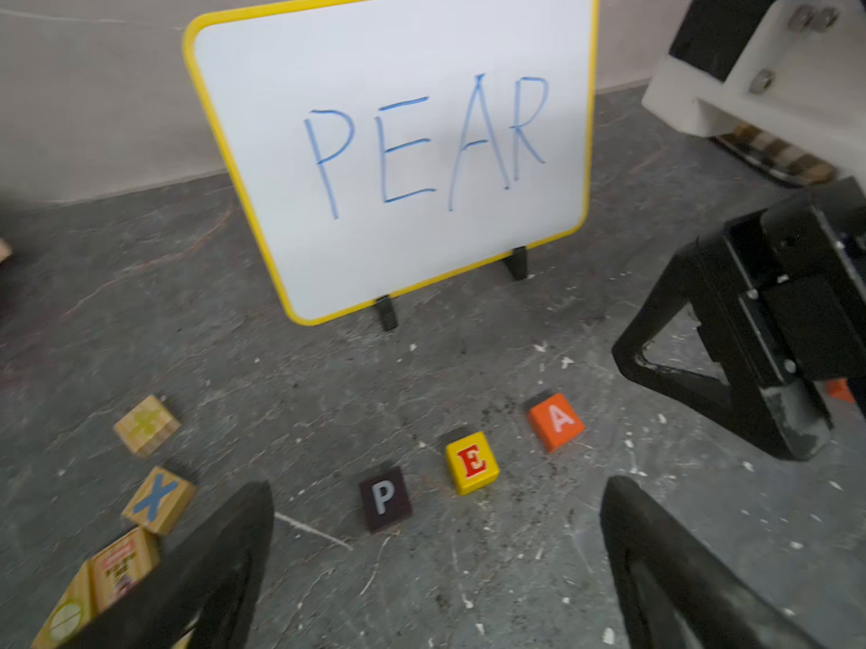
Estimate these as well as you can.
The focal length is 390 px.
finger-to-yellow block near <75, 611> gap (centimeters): 27
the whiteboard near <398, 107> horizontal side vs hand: left
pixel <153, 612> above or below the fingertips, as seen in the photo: below
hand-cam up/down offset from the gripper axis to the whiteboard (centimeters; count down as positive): -7
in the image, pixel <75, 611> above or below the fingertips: below
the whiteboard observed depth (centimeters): 29
